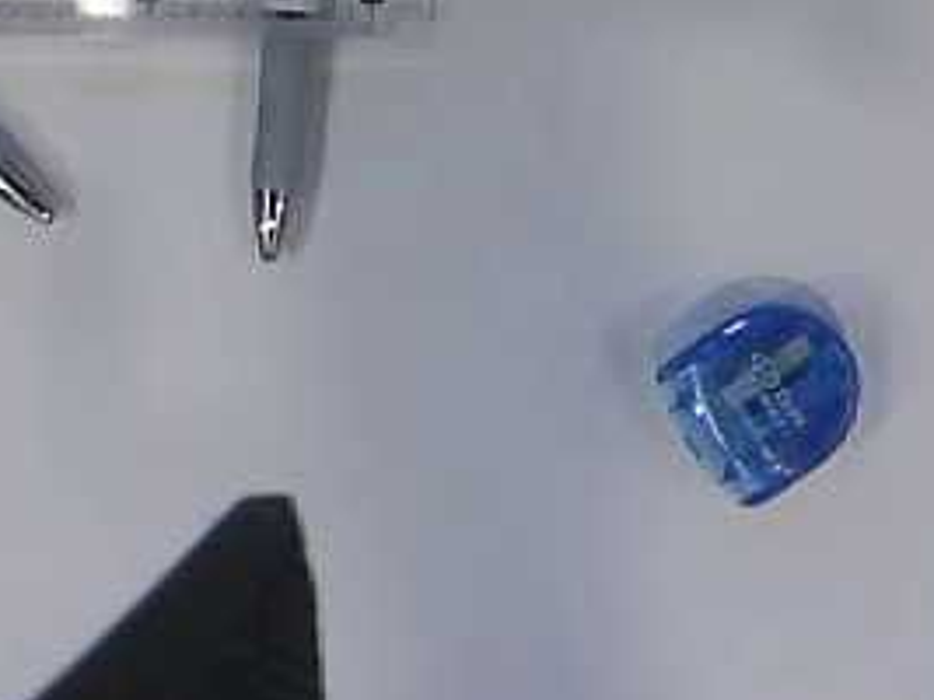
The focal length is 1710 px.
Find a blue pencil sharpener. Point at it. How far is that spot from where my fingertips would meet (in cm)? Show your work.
Where the fingertips would meet: pixel (630, 538), depth: about 12.1 cm
Blue pencil sharpener: pixel (760, 393), depth: about 36.2 cm
Forward = object depth - fingertip depth = 36.2 - 12.1 = 24.1 cm
Right of the fingertips: about 2.5 cm
Down from the fingertips: about 2.0 cm
Straight-line distance = sqrt(forward^2 + right^2 + down^2) = sqrt(24.1^2 + 2.5^2 + 2.0^2) = 24.3 cm
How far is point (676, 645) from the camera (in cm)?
37.7
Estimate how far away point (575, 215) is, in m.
0.384
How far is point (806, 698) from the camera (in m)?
0.374
